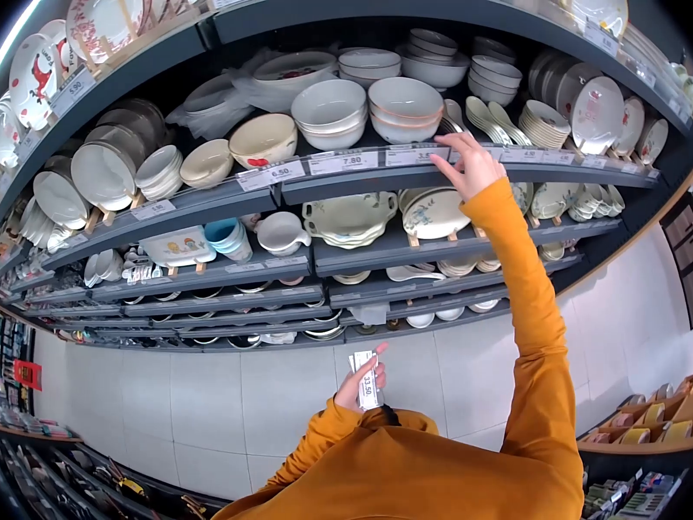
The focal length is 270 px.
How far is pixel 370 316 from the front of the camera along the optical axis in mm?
1093

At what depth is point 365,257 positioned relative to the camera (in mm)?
652

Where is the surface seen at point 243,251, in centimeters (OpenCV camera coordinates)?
(-24.6, -2.1, 60.7)

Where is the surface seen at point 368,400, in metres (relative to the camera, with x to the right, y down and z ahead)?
(0.041, 0.247, 0.421)

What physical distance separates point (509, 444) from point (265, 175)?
1.703ft

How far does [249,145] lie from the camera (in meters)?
0.394

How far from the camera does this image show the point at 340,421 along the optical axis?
0.380 m

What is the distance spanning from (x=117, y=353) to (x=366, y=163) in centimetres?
234.2

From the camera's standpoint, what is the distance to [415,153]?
1.203ft

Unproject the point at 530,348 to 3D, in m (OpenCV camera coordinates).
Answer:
(0.274, 0.129, 0.308)

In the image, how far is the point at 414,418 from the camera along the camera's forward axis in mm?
548

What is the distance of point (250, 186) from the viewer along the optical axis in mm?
379

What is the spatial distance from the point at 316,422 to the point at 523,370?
34.6 cm

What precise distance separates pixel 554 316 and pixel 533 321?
0.035 metres

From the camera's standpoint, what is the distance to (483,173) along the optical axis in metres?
0.291

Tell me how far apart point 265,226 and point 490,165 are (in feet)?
1.741

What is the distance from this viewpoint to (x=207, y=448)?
47.70 inches

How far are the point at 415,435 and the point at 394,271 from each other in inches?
23.73
